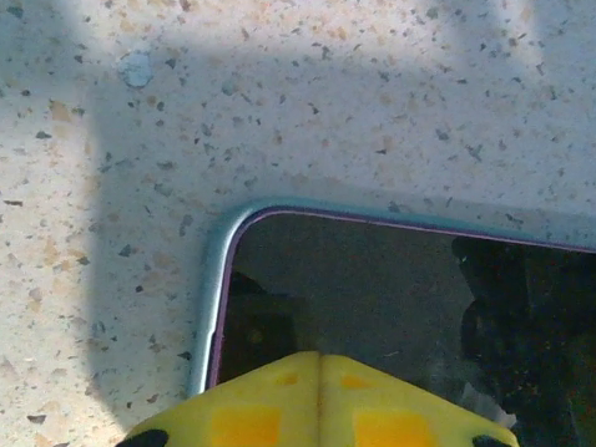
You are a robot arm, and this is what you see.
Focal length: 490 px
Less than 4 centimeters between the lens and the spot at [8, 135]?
No.

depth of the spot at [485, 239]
About 12.6 centimeters.

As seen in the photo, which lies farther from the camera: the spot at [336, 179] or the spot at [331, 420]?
The spot at [336, 179].

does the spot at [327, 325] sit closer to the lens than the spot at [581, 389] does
Yes.

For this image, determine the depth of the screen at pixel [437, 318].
About 12.3 centimeters.

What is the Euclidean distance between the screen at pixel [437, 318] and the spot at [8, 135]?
About 10.7 centimeters.

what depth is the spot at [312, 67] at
About 12.2 centimeters.

